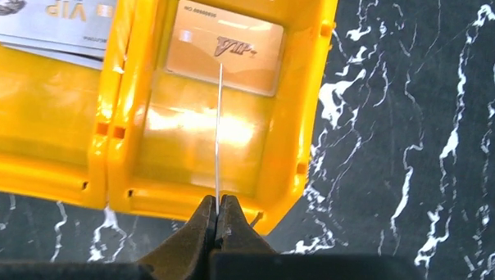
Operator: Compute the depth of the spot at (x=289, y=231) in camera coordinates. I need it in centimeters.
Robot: About 30.6 cm from the camera.
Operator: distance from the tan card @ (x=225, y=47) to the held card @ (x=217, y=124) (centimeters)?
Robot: About 6.1 cm, straight-line.
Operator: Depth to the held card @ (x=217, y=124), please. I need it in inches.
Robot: About 11.2 in from the camera.
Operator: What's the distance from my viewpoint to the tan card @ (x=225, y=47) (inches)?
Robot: 11.1 in.
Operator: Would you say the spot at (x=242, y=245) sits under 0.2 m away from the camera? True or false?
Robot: True
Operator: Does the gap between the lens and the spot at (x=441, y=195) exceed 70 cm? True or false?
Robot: False
